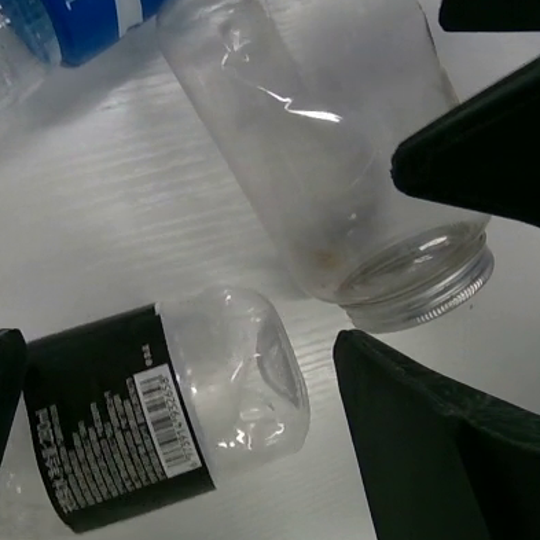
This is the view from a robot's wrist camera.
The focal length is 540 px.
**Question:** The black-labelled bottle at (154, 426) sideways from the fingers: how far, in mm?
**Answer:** left: 6 millimetres

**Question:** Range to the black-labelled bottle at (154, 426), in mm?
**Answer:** around 141 millimetres

